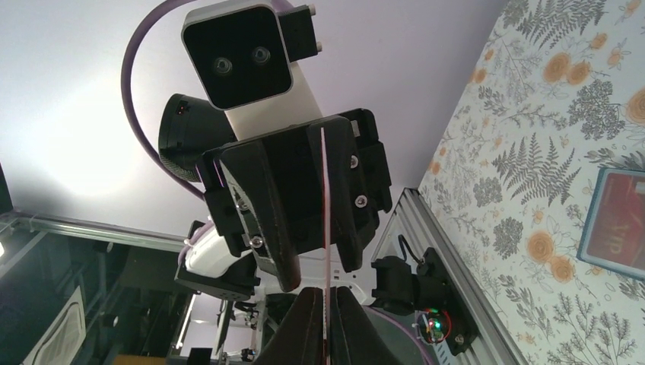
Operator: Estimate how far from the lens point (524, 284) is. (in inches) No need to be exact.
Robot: 17
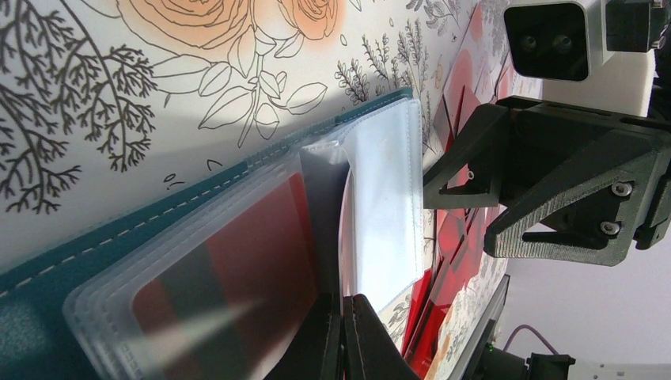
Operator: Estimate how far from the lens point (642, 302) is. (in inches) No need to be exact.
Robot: 26
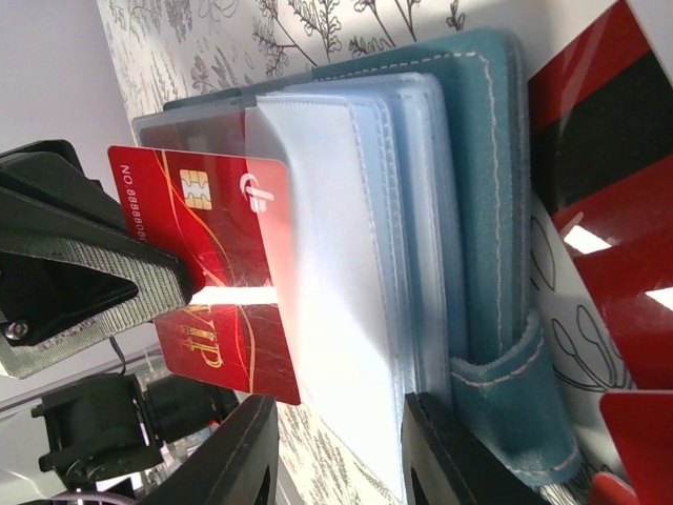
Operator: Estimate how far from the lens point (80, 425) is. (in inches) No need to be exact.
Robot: 15
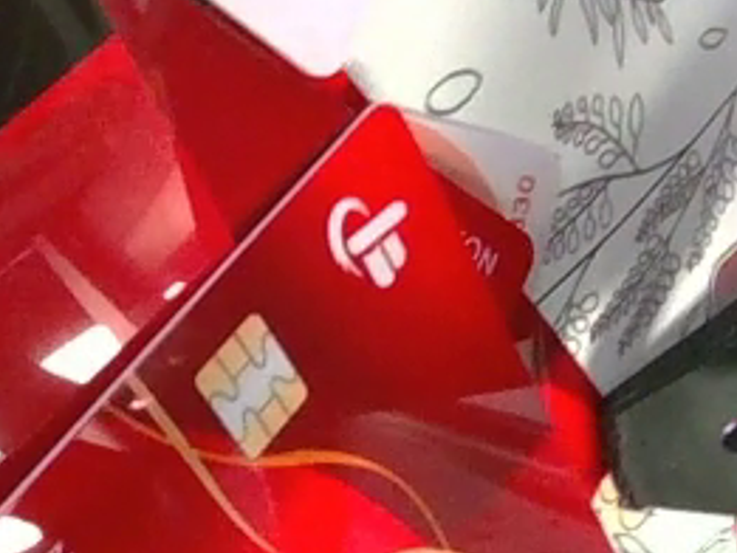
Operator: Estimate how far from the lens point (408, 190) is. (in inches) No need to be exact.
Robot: 5
